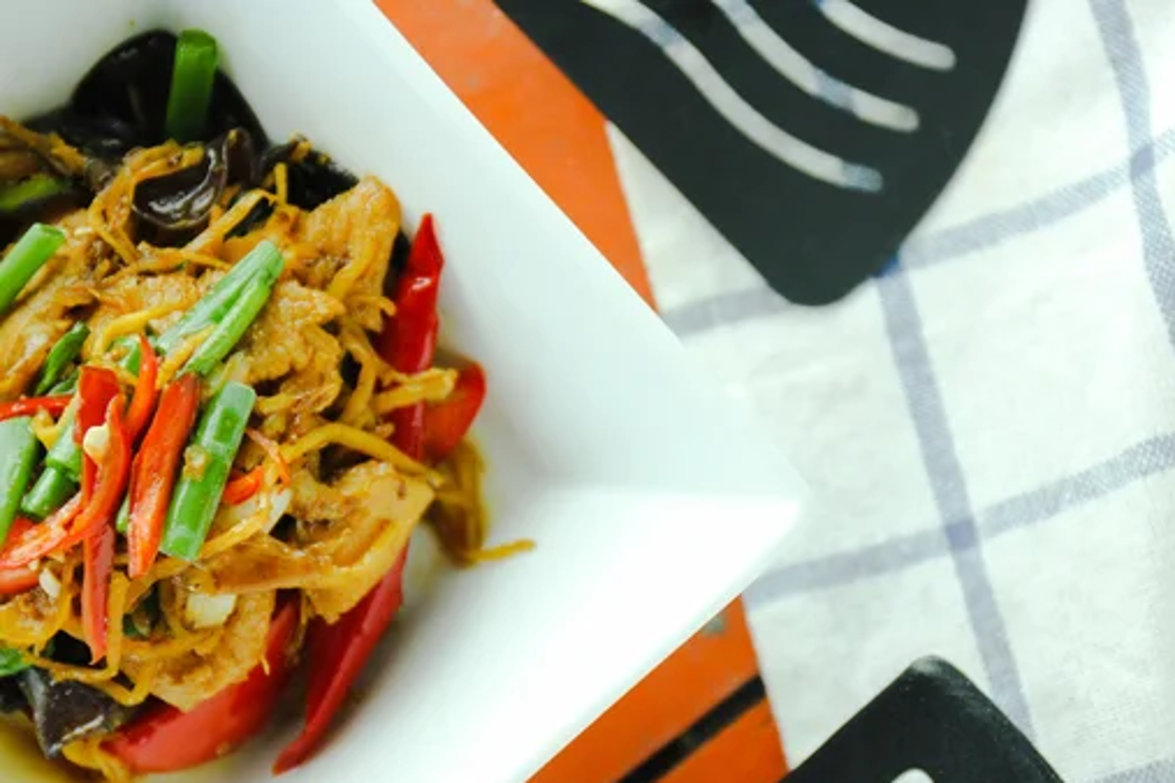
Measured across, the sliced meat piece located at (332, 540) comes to 1.0 inches.
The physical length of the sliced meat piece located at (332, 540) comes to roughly 1.9 inches.
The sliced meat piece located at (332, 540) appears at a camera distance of 17.0 inches.
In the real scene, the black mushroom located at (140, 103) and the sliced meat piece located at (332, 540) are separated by 4.0 inches, point to point.
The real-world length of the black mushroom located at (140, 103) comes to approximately 1.8 inches.
